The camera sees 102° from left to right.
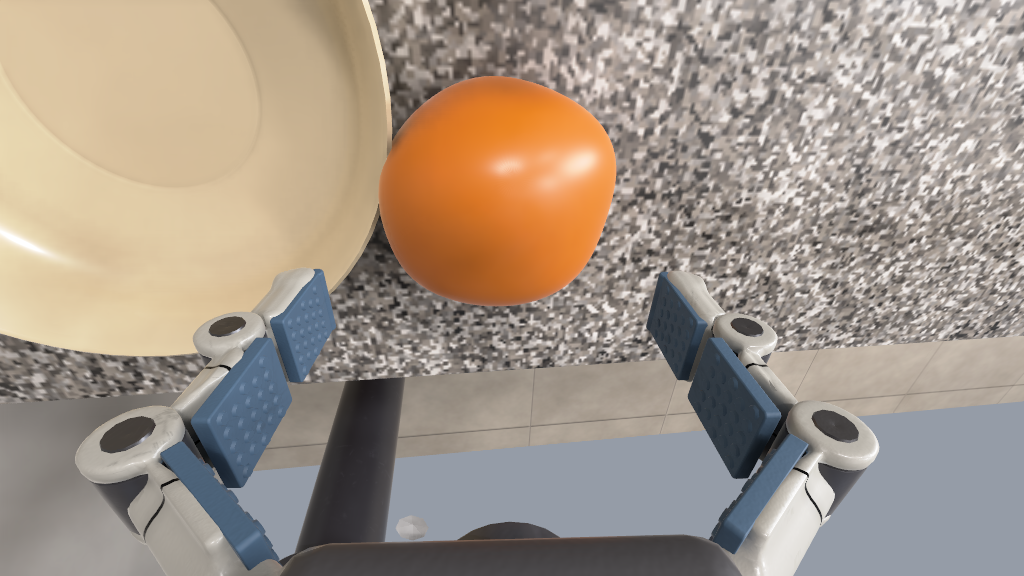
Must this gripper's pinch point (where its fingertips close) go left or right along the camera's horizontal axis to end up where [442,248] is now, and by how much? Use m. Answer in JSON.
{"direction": "left", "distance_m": 0.024}

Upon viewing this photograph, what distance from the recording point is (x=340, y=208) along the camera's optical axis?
22.9 centimetres

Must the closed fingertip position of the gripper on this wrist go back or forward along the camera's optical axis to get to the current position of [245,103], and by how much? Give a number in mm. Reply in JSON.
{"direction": "forward", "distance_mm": 80}

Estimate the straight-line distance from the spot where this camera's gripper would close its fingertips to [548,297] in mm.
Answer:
179

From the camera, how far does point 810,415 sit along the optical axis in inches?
3.33

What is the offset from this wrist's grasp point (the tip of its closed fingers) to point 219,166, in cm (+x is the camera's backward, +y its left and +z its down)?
(-9.4, 15.7, -7.1)

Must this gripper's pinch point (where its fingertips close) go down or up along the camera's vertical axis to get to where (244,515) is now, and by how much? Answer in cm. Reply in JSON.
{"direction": "down", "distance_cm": 3.2}

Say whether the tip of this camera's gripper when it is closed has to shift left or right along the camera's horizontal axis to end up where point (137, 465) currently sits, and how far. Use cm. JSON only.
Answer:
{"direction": "left", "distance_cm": 5.8}

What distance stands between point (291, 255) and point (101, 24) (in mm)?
131

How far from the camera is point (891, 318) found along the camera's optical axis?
0.376 meters

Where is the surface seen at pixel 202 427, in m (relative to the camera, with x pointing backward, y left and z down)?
(-0.081, 0.060, 0.027)

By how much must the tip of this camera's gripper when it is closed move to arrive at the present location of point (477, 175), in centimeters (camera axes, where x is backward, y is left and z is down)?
(-2.3, 0.8, -4.7)

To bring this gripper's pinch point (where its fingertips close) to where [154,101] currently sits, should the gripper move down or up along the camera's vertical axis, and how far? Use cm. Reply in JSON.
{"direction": "up", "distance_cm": 9.8}

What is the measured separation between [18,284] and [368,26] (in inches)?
8.99

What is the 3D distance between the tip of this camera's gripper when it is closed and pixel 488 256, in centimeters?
4.6

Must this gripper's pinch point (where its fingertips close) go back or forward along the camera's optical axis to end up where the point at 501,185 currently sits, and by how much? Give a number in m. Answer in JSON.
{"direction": "forward", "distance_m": 0.024}

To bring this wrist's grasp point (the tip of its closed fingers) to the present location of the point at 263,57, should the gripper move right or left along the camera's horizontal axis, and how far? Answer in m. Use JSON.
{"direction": "left", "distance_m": 0.117}

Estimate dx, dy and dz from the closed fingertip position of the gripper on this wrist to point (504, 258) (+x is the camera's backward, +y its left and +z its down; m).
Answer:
(-0.044, -0.003, -0.016)

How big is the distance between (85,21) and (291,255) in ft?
0.443

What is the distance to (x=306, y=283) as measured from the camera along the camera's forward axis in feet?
0.402
